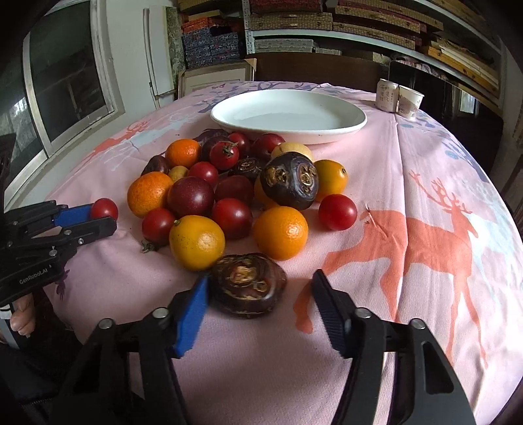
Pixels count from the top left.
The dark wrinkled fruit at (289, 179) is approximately 4.0cm in width.
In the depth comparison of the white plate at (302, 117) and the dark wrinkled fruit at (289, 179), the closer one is the dark wrinkled fruit.
